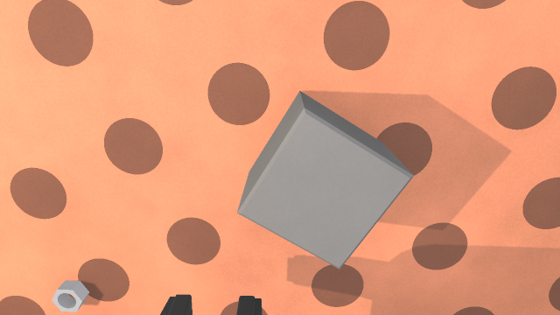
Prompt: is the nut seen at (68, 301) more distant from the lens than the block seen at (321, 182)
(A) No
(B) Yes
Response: (B)

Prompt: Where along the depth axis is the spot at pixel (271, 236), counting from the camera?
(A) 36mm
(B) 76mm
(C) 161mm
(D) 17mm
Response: (C)

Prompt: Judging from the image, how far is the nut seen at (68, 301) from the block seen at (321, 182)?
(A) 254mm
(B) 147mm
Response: (B)

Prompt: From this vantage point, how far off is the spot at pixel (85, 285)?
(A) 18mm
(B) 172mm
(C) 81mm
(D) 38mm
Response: (B)

